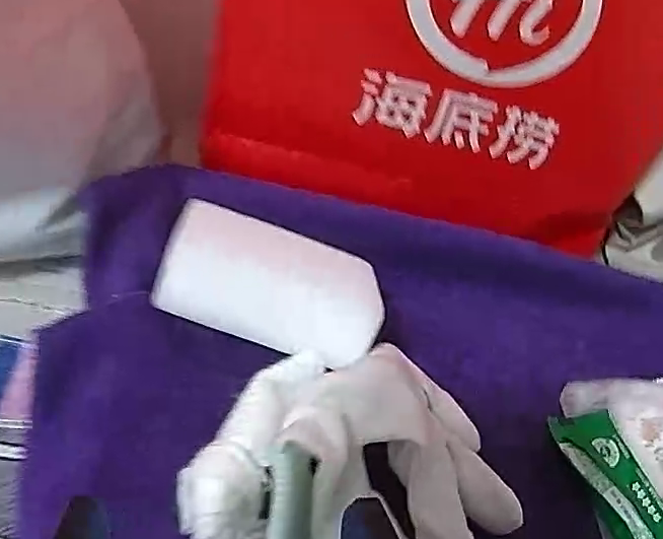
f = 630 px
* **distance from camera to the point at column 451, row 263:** 31.1 centimetres.
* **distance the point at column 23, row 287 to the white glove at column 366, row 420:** 17.3 centimetres.
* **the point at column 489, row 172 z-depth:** 29.7 centimetres.
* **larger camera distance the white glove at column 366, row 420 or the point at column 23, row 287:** The point at column 23, row 287.
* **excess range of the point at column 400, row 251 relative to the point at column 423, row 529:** 12.0 centimetres.
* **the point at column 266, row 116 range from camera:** 28.0 centimetres.
